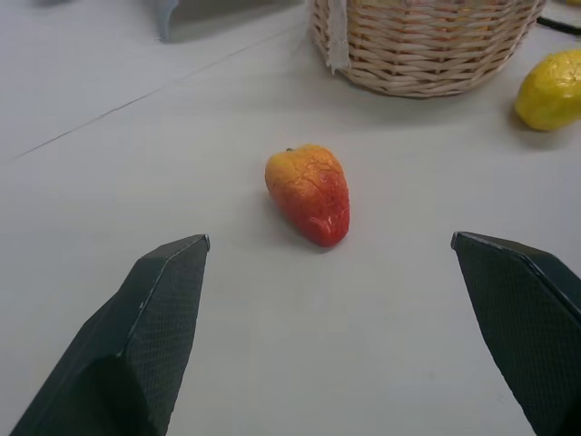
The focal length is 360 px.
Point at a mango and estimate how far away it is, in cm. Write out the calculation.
Location: (310, 193)
Edge pixels: (294, 149), (329, 247)
Size in the image = sqrt((329 - 294)**2 + (247 - 149)**2) = 104 px
Real size ~ 7.1 cm
Distance = focal length * real size / size in the image = 360 * 7.1 / 104 = 24.6 cm
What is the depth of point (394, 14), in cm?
27.3
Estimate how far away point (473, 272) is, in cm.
9.1
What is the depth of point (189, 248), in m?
0.086
